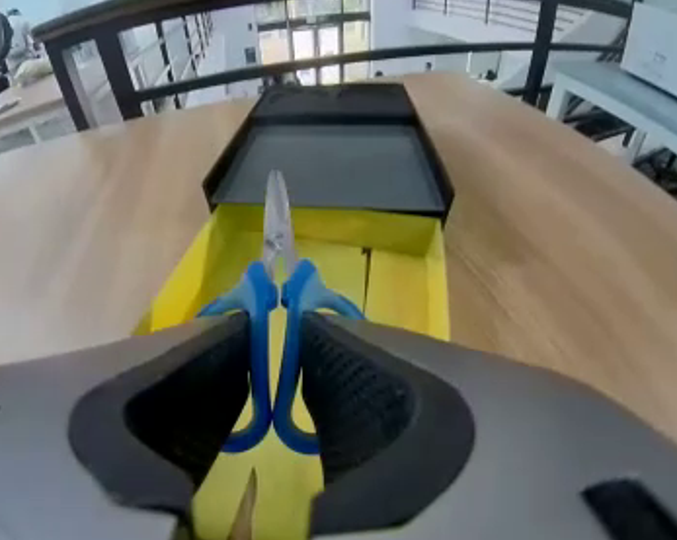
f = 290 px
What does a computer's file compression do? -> It makes files take up less storage space by encoding their data more efficiently.
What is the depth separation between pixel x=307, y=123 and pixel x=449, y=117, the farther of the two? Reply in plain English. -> Depth difference is 13.7 cm.
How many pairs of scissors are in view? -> One pair
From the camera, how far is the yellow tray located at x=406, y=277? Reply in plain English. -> I'd estimate 26.0 cm.
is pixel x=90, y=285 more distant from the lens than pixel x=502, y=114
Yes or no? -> no
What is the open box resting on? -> A wooden table
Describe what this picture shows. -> A gripper holds a pair of blue-handled scissors over an open box with a yellow inside and a black lid, on a wooden table near a railing.
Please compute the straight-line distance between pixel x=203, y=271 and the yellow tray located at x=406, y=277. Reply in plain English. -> Around 16.8 cm.
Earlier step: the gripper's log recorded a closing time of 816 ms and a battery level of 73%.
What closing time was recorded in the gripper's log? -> The recorded closing time was 816 ms.
